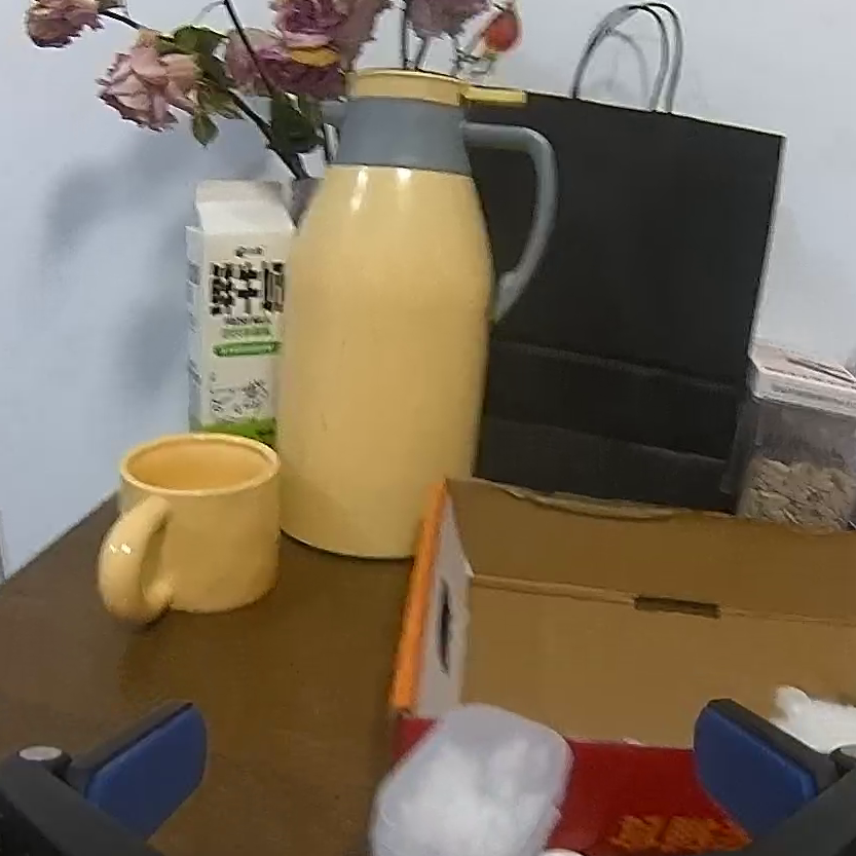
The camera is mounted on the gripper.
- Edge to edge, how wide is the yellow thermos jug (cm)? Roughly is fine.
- About 13 centimeters
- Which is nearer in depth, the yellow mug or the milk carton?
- The yellow mug
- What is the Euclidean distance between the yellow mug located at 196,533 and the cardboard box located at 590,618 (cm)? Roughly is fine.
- About 24 centimeters
